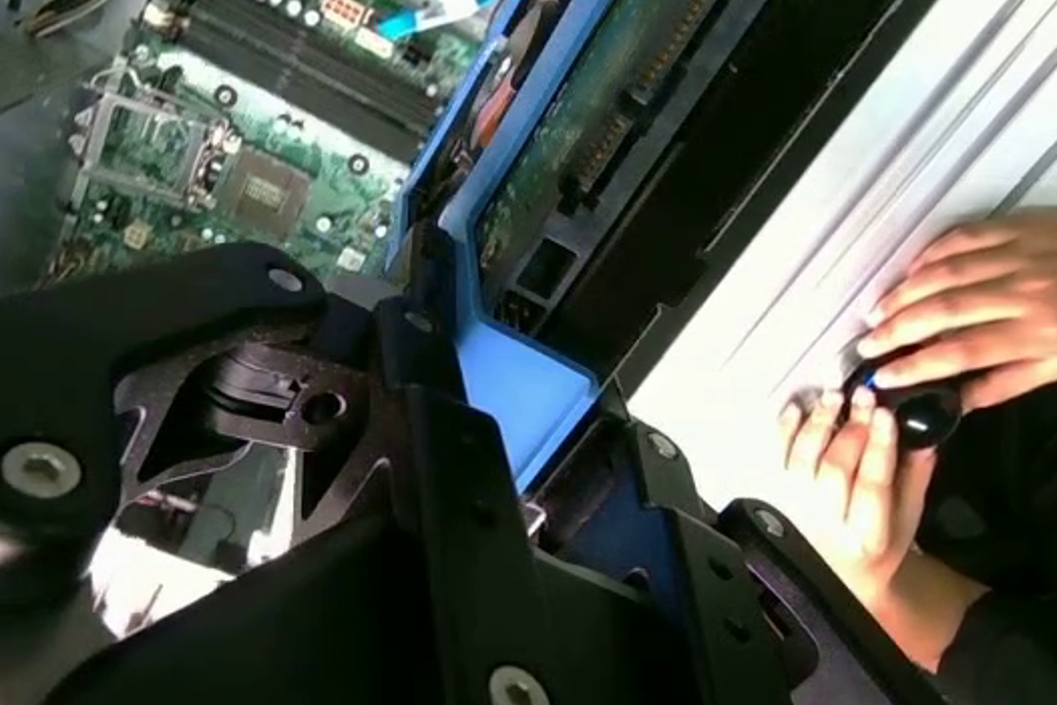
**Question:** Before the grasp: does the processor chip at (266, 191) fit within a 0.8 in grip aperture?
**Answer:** nope

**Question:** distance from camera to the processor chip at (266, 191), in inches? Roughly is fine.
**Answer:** The distance from the camera to the processor chip at (266, 191) is 17 in.

